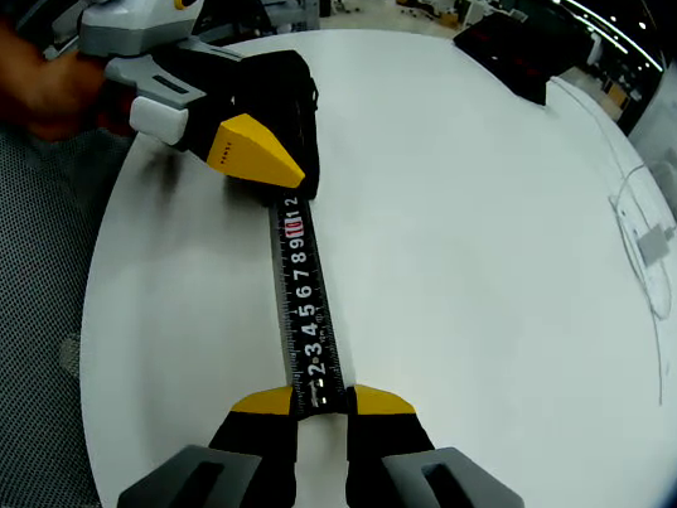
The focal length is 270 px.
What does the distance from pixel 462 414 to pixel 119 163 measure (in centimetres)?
38.5

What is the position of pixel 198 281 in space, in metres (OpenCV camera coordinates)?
(-0.086, 0.017, 0.149)

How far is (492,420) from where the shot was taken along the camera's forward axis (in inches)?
4.66

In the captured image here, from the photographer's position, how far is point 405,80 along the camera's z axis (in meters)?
0.26

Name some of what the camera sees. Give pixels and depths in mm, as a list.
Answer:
- blade [301, 299]: 122 mm

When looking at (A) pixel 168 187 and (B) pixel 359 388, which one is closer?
(B) pixel 359 388

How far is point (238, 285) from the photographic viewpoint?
5.88 inches

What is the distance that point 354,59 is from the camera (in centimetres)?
28.3

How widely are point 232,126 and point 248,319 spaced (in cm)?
10.5

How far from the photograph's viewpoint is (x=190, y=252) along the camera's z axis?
0.516ft

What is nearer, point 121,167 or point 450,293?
point 450,293

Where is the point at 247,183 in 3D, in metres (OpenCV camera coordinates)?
(-0.067, -0.052, 0.185)

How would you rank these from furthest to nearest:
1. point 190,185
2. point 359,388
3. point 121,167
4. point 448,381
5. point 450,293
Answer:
point 121,167 → point 190,185 → point 450,293 → point 448,381 → point 359,388

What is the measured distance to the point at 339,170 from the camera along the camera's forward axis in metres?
0.19

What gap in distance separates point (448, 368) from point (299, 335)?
87 mm

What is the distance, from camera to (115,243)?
15.8 centimetres

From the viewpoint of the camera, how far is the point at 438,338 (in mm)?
141

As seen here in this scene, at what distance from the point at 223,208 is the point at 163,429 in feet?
0.50
